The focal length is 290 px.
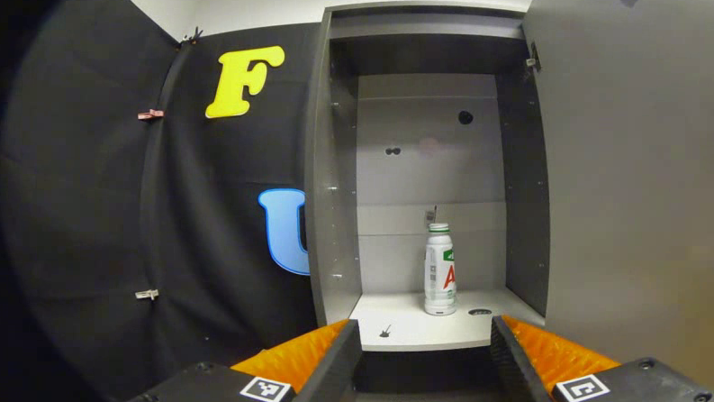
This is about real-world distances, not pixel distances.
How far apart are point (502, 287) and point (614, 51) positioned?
0.619 m

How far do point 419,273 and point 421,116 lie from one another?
42.4 centimetres

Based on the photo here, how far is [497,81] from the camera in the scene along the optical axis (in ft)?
1.890

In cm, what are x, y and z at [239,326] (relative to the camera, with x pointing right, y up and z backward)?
(-43.9, -49.4, -87.2)

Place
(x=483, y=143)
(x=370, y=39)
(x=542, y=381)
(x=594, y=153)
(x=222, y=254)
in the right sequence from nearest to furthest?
(x=542, y=381)
(x=594, y=153)
(x=370, y=39)
(x=483, y=143)
(x=222, y=254)

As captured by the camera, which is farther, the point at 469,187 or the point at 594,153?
the point at 469,187

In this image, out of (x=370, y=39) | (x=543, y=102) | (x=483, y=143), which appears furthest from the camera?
(x=483, y=143)

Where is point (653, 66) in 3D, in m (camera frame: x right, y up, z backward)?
(0.235, 0.127, -0.114)

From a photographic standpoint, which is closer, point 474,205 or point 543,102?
point 543,102

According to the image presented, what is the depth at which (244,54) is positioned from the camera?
908 millimetres

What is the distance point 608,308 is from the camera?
0.650 ft

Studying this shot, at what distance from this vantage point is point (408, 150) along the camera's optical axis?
0.647 meters

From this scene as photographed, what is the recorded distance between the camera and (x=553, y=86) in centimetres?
29.9

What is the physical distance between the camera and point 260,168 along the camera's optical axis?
0.878 meters

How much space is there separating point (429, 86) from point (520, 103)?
0.252 m

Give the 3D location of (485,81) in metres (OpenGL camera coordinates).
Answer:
(0.307, 0.338, -0.604)

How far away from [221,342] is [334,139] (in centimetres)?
96.0

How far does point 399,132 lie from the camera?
649mm

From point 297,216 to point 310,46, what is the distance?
0.673 m

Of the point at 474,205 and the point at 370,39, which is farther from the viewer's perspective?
the point at 474,205

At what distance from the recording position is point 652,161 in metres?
0.142

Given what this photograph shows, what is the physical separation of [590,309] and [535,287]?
192 millimetres

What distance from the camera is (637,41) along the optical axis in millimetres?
120
